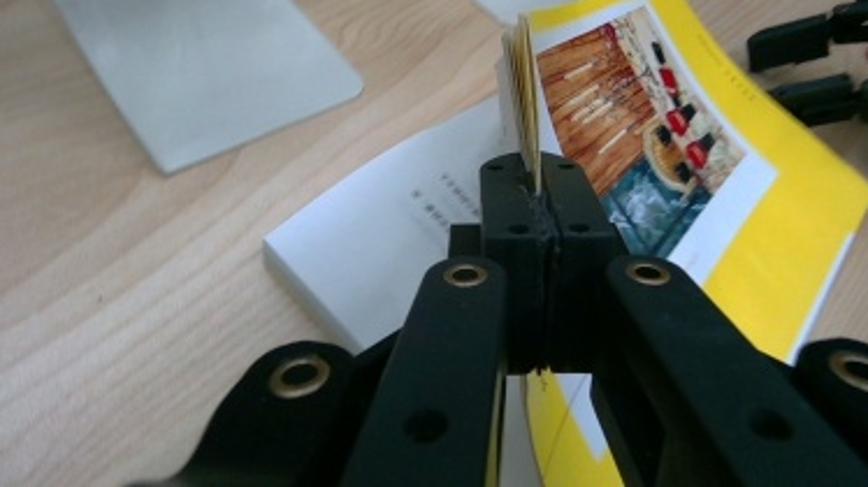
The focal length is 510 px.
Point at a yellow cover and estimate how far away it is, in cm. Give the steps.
Position in the image: (780, 198)
Endpoints: (549, 10), (824, 292)
Size in the image = √((824 − 549)² + (292 − 10)²) = 394 px
True size ≈ 16.1 cm
Distance from the camera = focal length × true size ÷ size in the image = 510 × 16.1 ÷ 394 = 20.8 cm
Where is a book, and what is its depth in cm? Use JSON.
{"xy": [732, 198], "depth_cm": 20.5}
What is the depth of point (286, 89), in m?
0.201
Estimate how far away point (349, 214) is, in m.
0.178
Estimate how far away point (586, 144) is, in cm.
19.2
